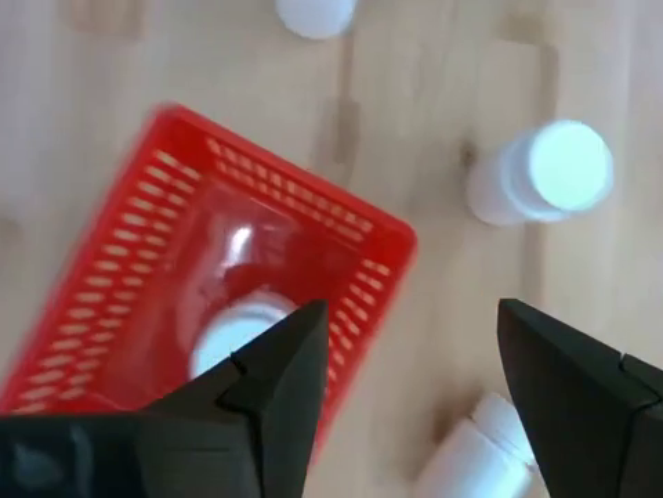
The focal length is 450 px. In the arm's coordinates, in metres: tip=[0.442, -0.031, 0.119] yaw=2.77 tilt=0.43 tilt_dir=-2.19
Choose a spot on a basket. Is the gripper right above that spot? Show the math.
Basket: at (102, 357)
Going straight down, the gripper lands at: (390, 301)
Error right in the image ≈ -0.129 m
Error up in the image ≈ -0.030 m
Image right, in the arm's axes = (cos(yaw), sin(yaw)) = (cos(2.77), sin(2.77)) = (-0.932, 0.363)
Image up, in the arm's axes = (-sin(yaw), cos(yaw)) = (-0.363, -0.932)
Move = error right * image right + error up * image up = -0.129 * (-0.932, 0.363) + (-0.030) * (-0.363, -0.932) = (0.131, -0.019) m
New position = tip + move = (0.442, -0.031) + (0.131, -0.019) = (0.573, -0.050) m
Length of the move = sqrt(0.131^2 + (-0.019)^2) = 0.132 m
Lined up (within 0.02 m)? 0.132 >= 0.02, so no
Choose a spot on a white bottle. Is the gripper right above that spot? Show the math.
White bottle: at (544, 180)
Going straight down, the gripper lands at: (390, 301)
Error right in the image ≈ 0.060 m
Error up in the image ≈ 0.048 m
Image right, in the arm's axes = (cos(yaw), sin(yaw)) = (cos(2.77), sin(2.77)) = (-0.932, 0.363)
Image up, in the arm's axes = (-sin(yaw), cos(yaw)) = (-0.363, -0.932)
Move = error right * image right + error up * image up = 0.060 * (-0.932, 0.363) + 0.048 * (-0.363, -0.932) = (-0.073, -0.023) m
New position = tip + move = (0.442, -0.031) + (-0.073, -0.023) = (0.369, -0.054) m
Length of the move = sqrt((-0.073)^2 + (-0.023)^2) = 0.077 m
Lined up (within 0.02 m)? 0.077 >= 0.02, so no
